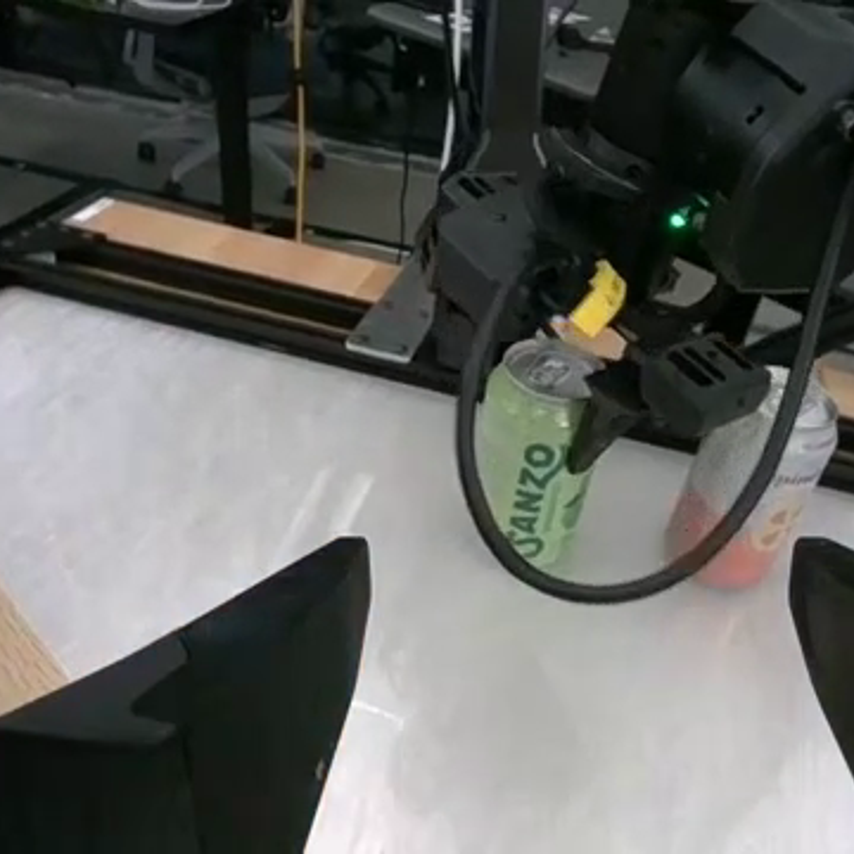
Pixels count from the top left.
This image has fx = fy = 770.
the green canned beverage at <546, 478> forward offset from the jaw tips along the gripper's pointing direction ... 29 cm
